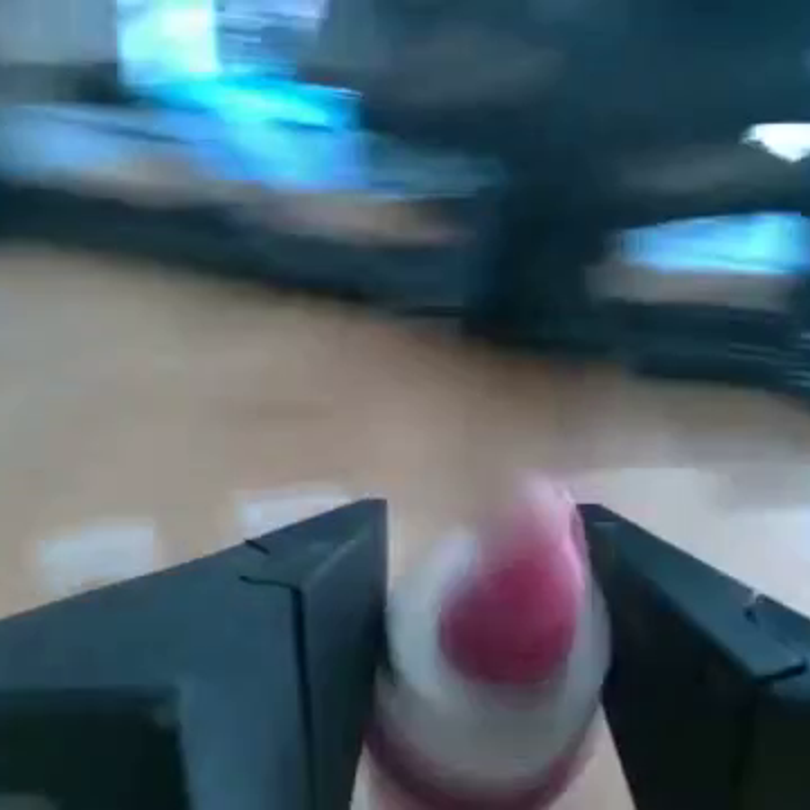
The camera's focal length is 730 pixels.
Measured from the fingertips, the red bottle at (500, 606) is 31 millimeters away.
